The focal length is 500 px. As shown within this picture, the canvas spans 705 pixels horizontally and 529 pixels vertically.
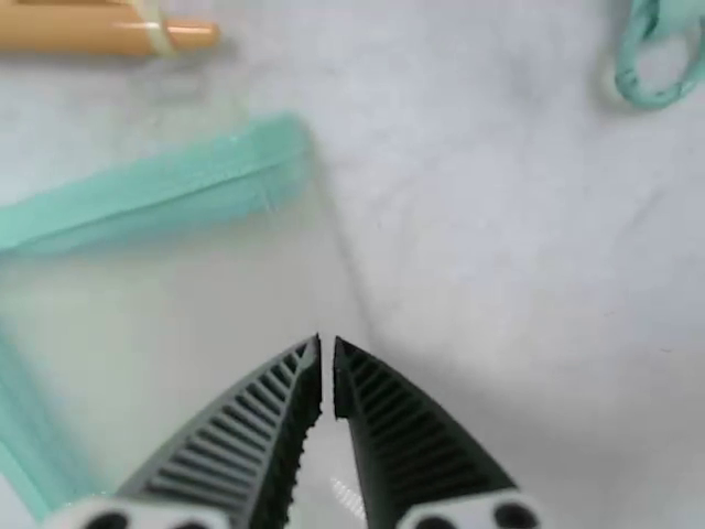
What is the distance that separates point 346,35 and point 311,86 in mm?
13

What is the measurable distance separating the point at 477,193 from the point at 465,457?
0.06 m

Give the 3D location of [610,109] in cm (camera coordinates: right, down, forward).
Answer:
(5.5, -3.4, 10.7)

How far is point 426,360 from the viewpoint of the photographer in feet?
0.44

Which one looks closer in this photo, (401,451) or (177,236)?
(401,451)

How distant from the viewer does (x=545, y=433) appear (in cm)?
14.0

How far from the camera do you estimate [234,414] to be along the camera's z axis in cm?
9.8

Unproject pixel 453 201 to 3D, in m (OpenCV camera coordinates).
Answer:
(0.024, -0.015, 0.117)

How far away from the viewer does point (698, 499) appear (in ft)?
0.47

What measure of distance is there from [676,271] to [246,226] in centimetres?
10.5

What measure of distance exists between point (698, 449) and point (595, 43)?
0.369 ft

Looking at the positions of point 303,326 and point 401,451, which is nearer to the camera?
point 401,451

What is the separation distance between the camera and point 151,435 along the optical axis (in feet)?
0.51

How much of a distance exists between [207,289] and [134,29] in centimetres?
6.3

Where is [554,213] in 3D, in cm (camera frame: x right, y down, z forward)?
(4.7, -1.2, 11.6)

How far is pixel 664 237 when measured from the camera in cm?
11.6

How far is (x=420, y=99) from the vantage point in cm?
10.9

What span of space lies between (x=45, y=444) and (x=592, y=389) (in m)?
0.17

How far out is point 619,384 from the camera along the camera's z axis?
13.2 cm

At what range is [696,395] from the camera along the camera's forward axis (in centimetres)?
13.1
